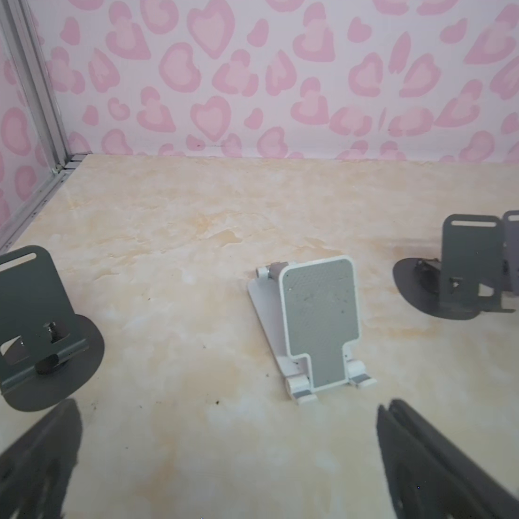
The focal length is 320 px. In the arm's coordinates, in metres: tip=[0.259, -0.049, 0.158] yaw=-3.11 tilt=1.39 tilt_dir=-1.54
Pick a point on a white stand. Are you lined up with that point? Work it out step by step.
White stand: pixel (318, 322)
Going straight down, the gripper lands: below the picture
Error right in the picture ≈ 0.073 m
Error up in the picture ≈ 0.112 m
Picture right, in the arm's axes = (cos(yaw), sin(yaw)) = (cos(-3.11), sin(-3.11)) = (-1.000, -0.032)
Picture up, in the arm's axes = (-sin(yaw), cos(yaw)) = (0.032, -1.000)
Move = error right · picture right + error up · picture up = 0.073 · (-1.000, -0.032) + 0.112 · (0.032, -1.000) = (-0.069, -0.114) m
New position = tip + move = (0.259, -0.049) + (-0.069, -0.114) = (0.190, -0.163) m
Length of the move = √((-0.069)² + (-0.114)²) = 0.133 m
Lined up (within 0.02 m)? 0.133 ≥ 0.02, so no
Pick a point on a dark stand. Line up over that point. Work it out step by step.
Dark stand: pixel (19, 316)
Going straight down, the gripper lands: below the picture
Error right in the picture ≈ -0.144 m
Error up in the picture ≈ 0.104 m
Picture right, in the arm's axes = (cos(yaw), sin(yaw)) = (cos(-3.11), sin(-3.11)) = (-1.000, -0.032)
Picture up, in the arm's axes = (-sin(yaw), cos(yaw)) = (0.032, -1.000)
Move = error right · picture right + error up · picture up = -0.144 · (-1.000, -0.032) + 0.104 · (0.032, -1.000) = (0.147, -0.099) m
New position = tip + move = (0.259, -0.049) + (0.147, -0.099) = (0.406, -0.148) m
Length of the move = √(0.147² + (-0.099)²) = 0.177 m
Lined up before the move (within 0.02 m)? 0.177 ≥ 0.02, so no
